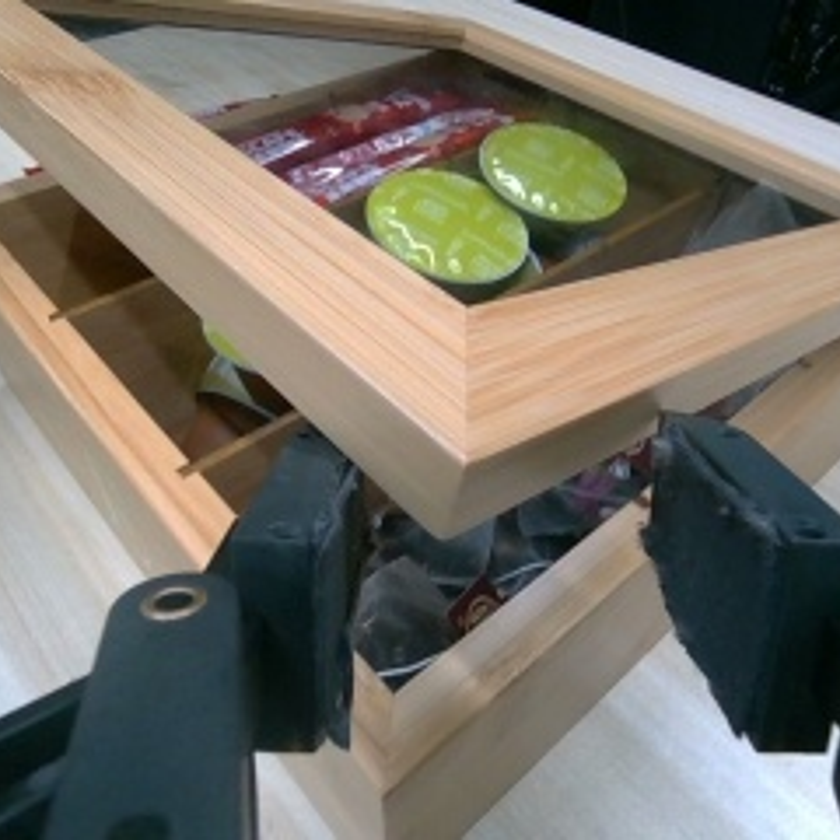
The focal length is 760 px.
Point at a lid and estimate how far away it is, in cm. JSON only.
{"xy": [551, 169], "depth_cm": 26.6}
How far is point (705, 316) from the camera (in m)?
0.129
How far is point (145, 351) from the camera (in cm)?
22.2
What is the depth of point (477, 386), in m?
0.089
